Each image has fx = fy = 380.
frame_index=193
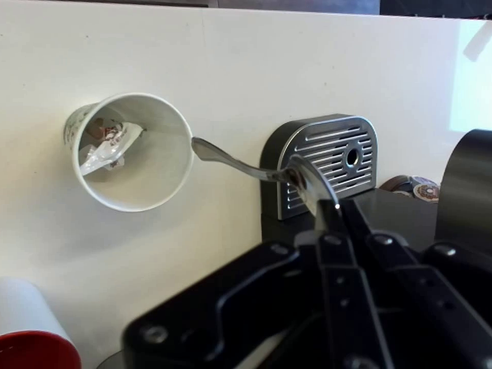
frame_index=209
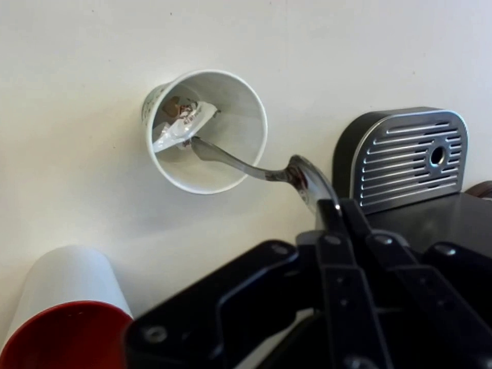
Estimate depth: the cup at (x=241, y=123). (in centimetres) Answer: 30.3 cm.
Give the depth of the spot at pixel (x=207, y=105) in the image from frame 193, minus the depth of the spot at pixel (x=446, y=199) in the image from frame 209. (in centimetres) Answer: -7.5 cm.
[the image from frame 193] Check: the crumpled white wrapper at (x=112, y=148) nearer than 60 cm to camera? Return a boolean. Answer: True
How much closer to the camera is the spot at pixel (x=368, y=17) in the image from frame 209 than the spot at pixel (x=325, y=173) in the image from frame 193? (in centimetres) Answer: 9.1 cm.
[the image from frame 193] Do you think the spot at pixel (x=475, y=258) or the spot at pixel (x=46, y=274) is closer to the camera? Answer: The spot at pixel (x=475, y=258).
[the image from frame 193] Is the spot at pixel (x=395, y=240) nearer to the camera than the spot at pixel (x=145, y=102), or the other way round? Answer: The spot at pixel (x=395, y=240).
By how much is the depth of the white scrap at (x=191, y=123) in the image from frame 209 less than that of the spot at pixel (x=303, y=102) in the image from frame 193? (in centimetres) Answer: 23.7 cm.
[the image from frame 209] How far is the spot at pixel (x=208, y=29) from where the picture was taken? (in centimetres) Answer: 35.6 cm.
